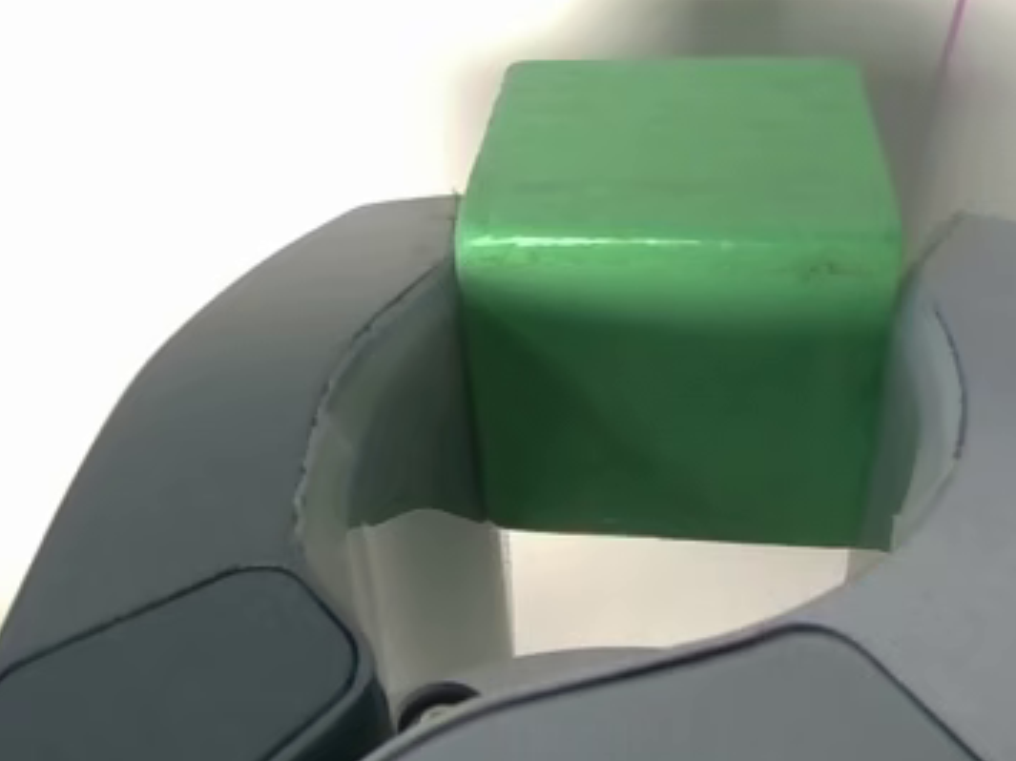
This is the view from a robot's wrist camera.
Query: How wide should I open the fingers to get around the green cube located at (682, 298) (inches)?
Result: 1.5 inches
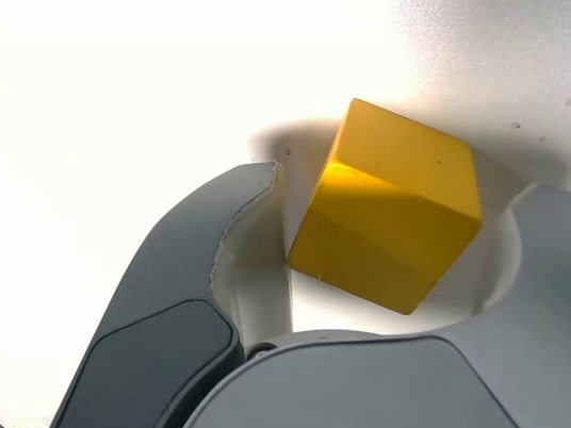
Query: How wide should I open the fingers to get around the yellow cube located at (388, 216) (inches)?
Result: 1.5 inches
